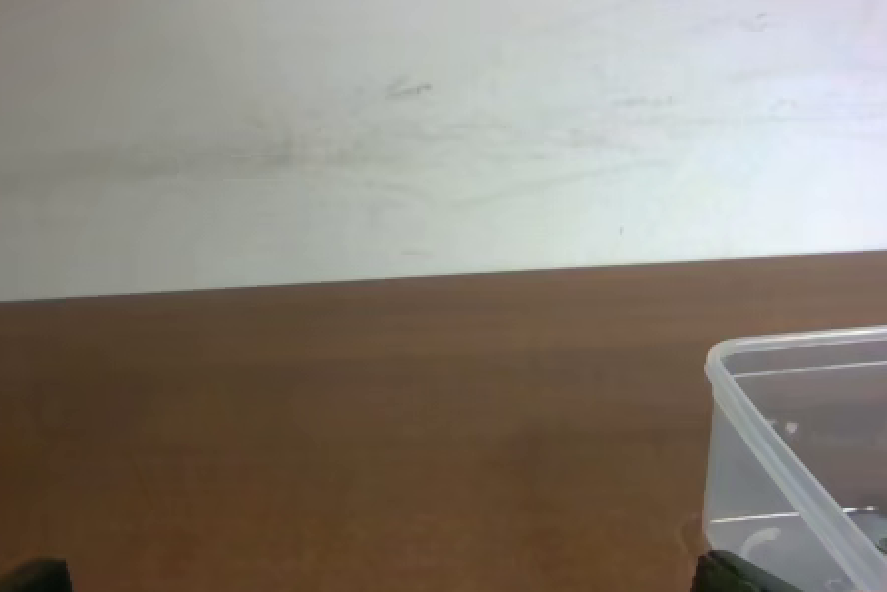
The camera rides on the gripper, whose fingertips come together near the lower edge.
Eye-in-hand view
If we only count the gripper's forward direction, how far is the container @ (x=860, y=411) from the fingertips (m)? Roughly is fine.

0.18

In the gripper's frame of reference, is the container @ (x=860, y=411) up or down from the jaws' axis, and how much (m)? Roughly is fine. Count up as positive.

-0.08

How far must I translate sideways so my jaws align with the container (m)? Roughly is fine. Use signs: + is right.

0.22

